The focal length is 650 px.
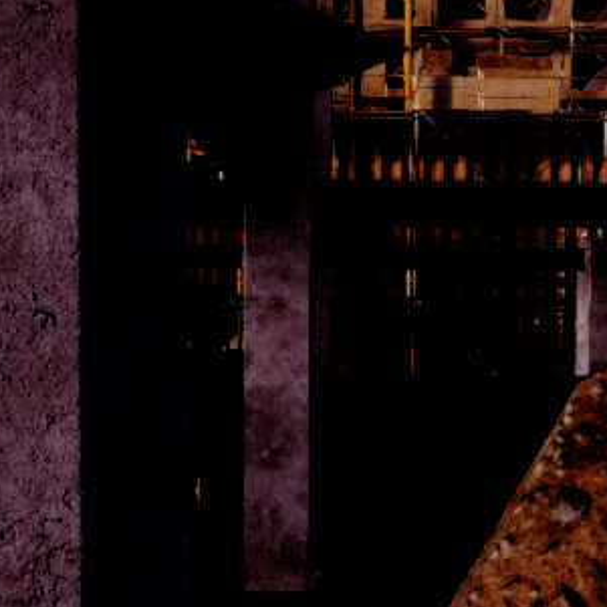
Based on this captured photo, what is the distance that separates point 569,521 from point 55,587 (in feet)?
6.83

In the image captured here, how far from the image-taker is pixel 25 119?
1.02 m

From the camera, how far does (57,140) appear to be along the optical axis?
102 centimetres

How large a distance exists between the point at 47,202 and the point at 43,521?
0.48 metres

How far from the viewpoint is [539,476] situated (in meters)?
2.70

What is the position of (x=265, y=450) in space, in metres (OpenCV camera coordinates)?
(-0.33, 1.39, 5.97)

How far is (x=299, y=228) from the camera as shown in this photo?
19.8 ft

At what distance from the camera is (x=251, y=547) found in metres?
5.95

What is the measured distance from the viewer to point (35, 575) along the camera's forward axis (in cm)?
100

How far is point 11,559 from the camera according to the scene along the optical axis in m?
1.00

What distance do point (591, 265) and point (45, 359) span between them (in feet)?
36.1

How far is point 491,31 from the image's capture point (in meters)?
37.4

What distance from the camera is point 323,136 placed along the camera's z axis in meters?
11.1

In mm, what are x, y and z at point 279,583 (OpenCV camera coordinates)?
(-205, 2648, 5918)

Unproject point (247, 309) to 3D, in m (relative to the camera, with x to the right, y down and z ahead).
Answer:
(-0.49, 0.08, 6.03)
